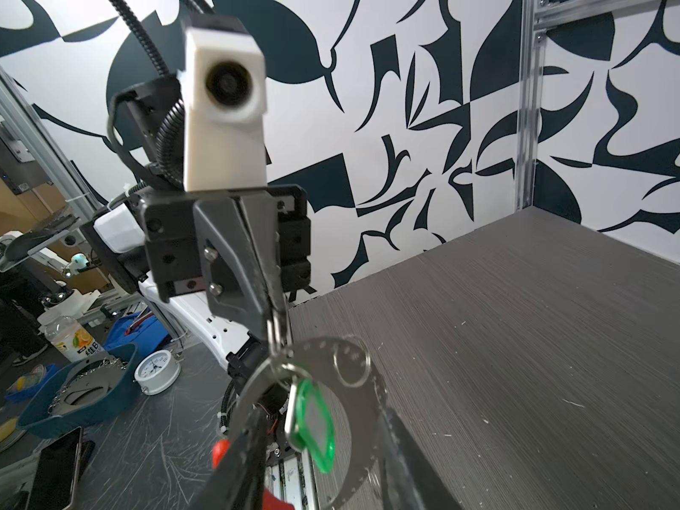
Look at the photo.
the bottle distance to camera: 0.71 metres.
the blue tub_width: 0.25 metres.
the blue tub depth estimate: 0.61 metres.
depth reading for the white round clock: 0.64 metres.
